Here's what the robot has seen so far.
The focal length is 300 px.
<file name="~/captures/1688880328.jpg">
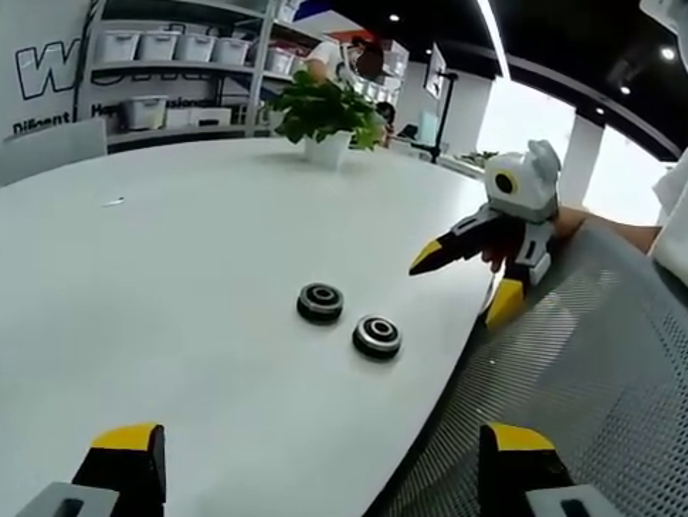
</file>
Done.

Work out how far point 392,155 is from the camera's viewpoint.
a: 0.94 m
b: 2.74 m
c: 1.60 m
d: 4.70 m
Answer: c
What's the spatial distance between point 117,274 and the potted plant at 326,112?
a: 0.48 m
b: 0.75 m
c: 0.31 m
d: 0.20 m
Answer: b
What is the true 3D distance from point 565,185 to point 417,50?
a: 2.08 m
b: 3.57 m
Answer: b
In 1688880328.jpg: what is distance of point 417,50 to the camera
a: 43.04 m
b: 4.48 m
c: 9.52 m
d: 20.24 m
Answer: b
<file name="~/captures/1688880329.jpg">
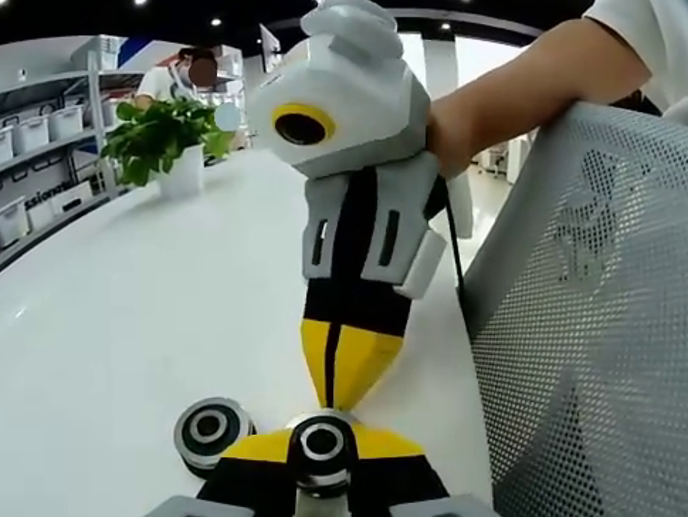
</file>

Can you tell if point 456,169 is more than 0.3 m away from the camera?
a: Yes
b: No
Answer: b
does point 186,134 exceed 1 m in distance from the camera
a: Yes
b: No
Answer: b
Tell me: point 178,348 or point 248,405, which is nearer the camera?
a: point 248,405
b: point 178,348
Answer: a
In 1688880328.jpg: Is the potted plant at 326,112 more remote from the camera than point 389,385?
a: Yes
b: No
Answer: a
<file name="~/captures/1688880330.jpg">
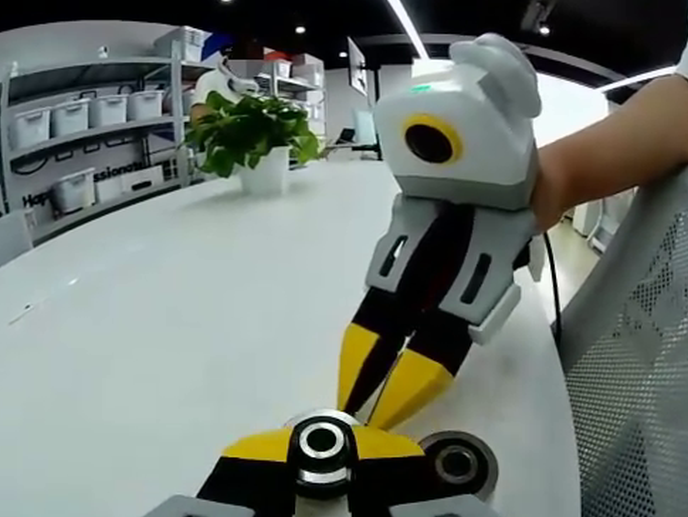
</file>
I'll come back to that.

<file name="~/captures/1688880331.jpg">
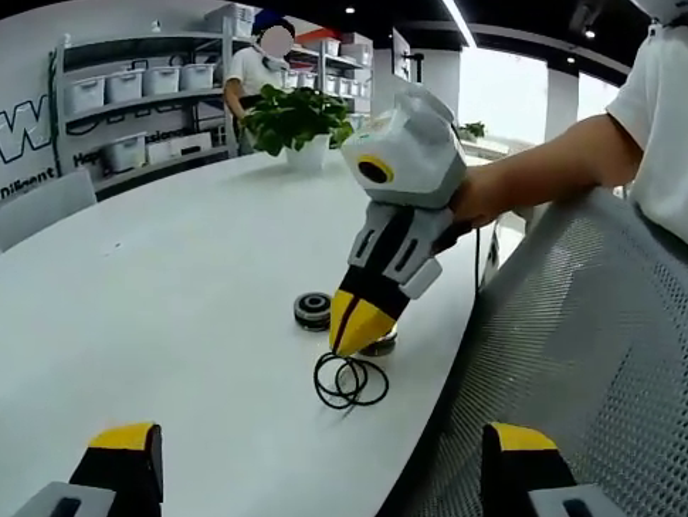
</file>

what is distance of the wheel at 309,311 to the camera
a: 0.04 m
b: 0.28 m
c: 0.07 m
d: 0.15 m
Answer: b
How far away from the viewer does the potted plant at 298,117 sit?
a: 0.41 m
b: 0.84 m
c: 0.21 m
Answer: b
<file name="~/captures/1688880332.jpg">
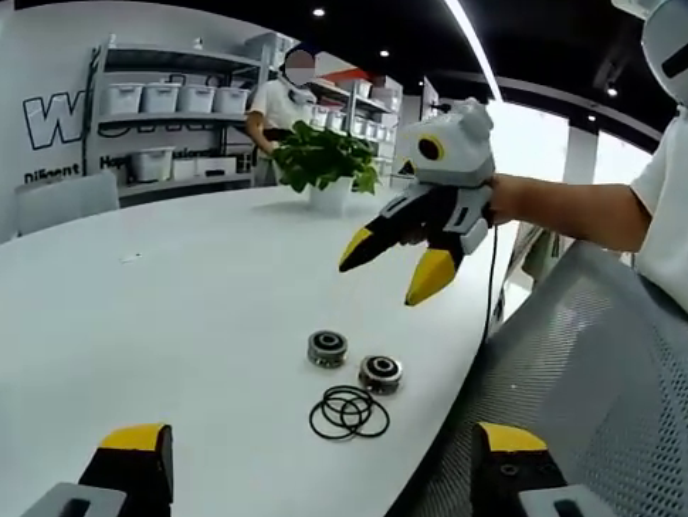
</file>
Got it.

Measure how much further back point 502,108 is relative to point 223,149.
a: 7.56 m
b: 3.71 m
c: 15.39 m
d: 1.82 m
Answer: d
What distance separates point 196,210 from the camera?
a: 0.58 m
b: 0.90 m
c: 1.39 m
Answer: b
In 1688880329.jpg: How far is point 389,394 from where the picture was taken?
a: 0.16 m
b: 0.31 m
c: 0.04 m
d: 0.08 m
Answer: a
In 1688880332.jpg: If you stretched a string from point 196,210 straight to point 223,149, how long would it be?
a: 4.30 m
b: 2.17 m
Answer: b
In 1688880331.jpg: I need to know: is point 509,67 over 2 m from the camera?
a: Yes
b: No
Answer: a
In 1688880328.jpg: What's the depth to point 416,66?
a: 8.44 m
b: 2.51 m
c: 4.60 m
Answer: c
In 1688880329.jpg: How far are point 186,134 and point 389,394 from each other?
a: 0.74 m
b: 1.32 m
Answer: a
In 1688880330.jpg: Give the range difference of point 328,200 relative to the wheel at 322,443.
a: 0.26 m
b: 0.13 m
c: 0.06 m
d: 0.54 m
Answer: d
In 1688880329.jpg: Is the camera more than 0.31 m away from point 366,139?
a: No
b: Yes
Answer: a
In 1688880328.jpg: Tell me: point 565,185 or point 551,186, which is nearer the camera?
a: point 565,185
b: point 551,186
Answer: b
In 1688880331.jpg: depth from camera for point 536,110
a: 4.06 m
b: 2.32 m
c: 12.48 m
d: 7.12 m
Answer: a
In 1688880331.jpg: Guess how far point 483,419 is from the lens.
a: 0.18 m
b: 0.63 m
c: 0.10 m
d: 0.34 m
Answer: a
